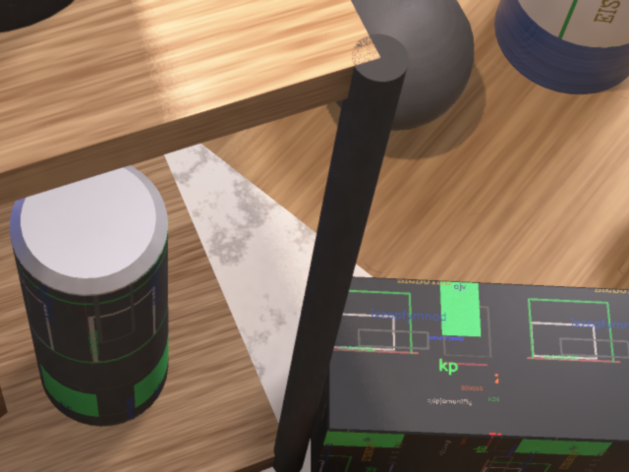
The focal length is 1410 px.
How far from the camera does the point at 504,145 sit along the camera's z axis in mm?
680

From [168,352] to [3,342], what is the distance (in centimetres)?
6.9

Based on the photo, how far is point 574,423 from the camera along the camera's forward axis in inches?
20.98

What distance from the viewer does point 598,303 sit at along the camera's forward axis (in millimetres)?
557

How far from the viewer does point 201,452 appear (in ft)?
1.892

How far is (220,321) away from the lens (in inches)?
23.81

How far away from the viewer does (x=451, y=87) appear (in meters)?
0.634

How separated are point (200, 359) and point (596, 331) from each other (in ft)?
0.541

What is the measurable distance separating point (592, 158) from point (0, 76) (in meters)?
0.414

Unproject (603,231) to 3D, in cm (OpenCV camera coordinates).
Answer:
(13.5, -0.2, 66.2)

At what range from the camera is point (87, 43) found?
327 millimetres

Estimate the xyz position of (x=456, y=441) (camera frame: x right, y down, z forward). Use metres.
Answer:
(0.053, 0.077, 0.532)

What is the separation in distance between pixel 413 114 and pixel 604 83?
114 millimetres

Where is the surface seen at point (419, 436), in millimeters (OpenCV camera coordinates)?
(39, 75, 527)

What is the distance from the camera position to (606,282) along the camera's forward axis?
0.650 meters

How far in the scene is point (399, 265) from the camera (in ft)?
2.113

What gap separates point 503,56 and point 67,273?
31.6 cm

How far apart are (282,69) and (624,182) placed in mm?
381
